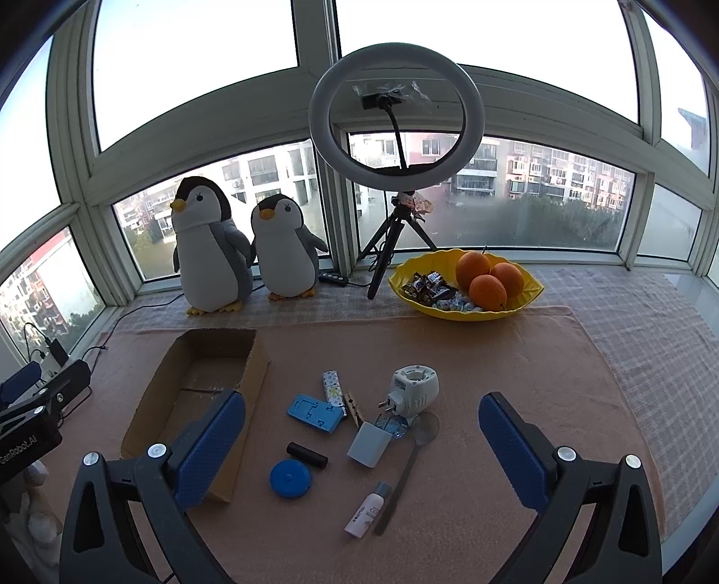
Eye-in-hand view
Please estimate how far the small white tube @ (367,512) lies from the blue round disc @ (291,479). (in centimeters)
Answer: 9.8 cm.
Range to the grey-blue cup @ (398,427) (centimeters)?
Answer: 32.5 cm.
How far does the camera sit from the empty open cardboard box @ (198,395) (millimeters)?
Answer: 386 mm.
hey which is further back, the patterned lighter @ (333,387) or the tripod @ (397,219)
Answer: The tripod.
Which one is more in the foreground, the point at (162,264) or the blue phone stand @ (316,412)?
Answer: The blue phone stand @ (316,412).
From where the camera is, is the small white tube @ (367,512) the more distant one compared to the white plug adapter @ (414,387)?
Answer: No.
